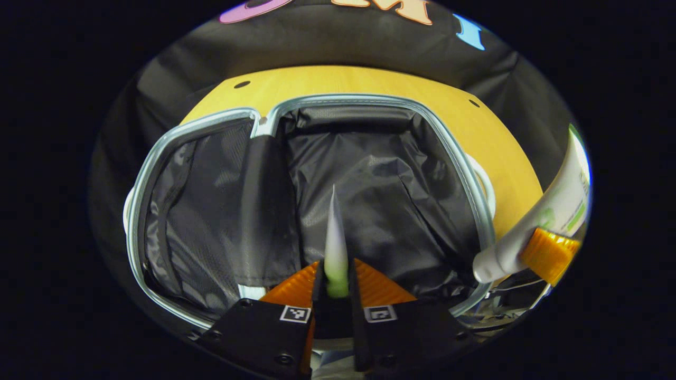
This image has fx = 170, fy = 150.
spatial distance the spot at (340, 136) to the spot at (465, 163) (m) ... 0.163
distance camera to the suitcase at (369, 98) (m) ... 0.183
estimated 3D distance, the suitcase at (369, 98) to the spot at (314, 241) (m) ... 0.206
